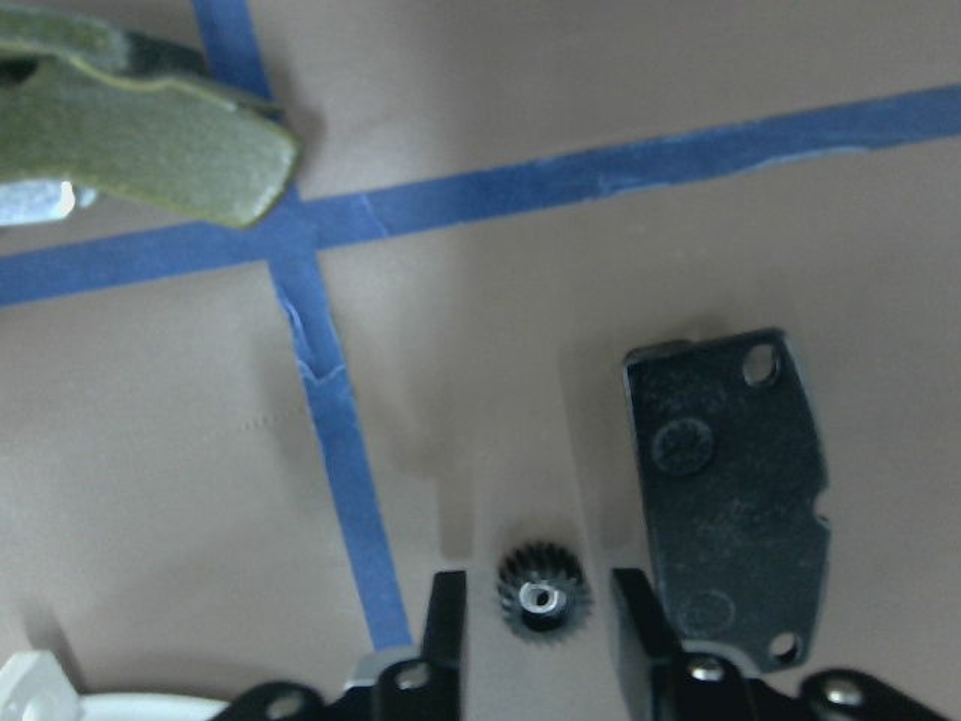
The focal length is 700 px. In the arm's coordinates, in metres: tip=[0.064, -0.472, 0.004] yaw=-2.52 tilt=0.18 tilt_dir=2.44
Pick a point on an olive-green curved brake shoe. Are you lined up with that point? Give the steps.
Olive-green curved brake shoe: at (111, 111)
Where the gripper would land: (535, 594)
Gap right in the image ≈ -0.071 m
Gap up in the image ≈ 0.110 m
Image right, in the arm's axes = (cos(yaw), sin(yaw)) = (cos(-2.52), sin(-2.52)) = (-0.813, -0.582)
Image up, in the arm's axes = (-sin(yaw), cos(yaw)) = (0.582, -0.813)
Move = gap right * image right + gap up * image up = -0.071 * (-0.813, -0.582) + 0.110 * (0.582, -0.813) = (0.122, -0.048) m
New position = tip + move = (0.064, -0.472) + (0.122, -0.048) = (0.186, -0.520) m
Distance to move = sqrt(0.122^2 + (-0.048)^2) = 0.131 m
Lined up (within 0.02 m)? 0.131 >= 0.02, so no
